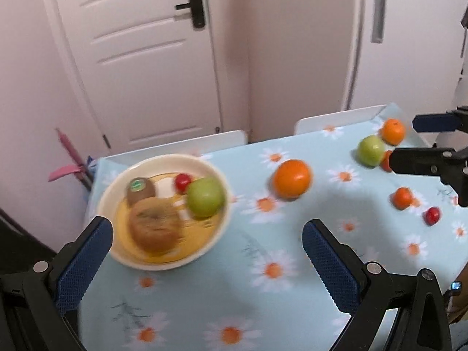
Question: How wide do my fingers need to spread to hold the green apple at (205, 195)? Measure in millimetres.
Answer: 50

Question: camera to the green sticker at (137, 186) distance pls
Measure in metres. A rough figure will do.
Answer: 0.32

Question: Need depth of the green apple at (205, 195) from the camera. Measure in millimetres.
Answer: 284

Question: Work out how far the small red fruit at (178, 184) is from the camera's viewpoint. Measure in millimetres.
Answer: 334

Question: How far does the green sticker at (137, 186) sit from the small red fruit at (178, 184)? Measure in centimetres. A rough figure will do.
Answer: 6

